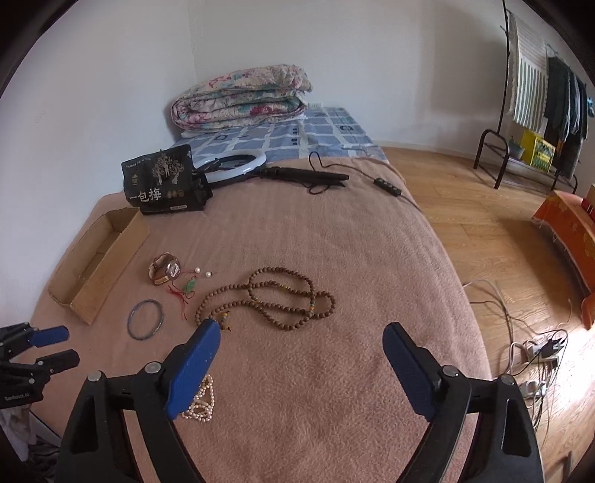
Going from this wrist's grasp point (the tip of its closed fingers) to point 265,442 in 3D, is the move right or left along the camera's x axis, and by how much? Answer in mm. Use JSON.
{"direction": "left", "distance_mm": 36}

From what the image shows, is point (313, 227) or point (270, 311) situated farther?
point (313, 227)

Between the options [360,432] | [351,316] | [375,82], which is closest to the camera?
[360,432]

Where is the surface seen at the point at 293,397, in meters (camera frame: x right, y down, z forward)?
(-0.006, 0.149, 0.212)

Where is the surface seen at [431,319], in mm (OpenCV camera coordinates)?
(174, 81, 256)

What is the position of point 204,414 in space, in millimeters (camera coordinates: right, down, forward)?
(-105, 174, 195)

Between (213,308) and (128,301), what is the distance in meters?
0.173

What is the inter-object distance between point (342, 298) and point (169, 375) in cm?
25.1

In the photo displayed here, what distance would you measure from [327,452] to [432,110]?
1.980 metres

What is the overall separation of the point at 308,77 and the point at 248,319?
62.76 inches

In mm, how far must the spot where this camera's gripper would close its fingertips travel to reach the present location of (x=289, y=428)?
151

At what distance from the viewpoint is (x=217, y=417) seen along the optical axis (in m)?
0.195

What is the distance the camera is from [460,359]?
0.213 metres

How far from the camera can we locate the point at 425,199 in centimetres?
102.4

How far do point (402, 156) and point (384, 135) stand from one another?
0.743 ft

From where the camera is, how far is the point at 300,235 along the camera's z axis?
1.255 ft

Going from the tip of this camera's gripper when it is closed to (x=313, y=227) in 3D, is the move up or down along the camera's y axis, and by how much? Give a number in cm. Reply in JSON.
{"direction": "up", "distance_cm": 8.9}

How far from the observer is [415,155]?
1441 millimetres

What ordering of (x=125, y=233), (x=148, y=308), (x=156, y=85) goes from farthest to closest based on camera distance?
(x=156, y=85) → (x=125, y=233) → (x=148, y=308)

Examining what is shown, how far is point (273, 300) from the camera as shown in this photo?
0.982 feet

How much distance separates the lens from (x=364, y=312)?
0.912ft

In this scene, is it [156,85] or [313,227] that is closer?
[313,227]

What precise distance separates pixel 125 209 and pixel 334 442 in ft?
1.881

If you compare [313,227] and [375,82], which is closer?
[313,227]

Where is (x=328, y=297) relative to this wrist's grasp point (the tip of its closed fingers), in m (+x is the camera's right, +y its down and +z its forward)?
(0.038, 0.016, 0.166)

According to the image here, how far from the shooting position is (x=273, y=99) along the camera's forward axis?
946 millimetres

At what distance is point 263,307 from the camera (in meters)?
0.292
